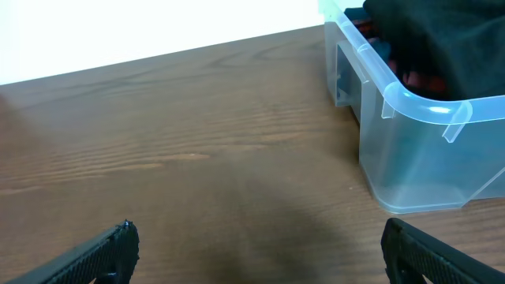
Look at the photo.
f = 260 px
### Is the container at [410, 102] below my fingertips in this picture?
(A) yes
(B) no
(B)

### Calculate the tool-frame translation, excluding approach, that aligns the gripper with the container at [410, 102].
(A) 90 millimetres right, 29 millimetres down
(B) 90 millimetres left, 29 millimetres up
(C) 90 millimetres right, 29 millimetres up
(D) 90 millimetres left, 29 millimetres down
(C)

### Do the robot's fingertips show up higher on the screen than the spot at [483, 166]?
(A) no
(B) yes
(A)

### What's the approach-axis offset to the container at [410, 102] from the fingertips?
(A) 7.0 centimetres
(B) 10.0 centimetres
(A)

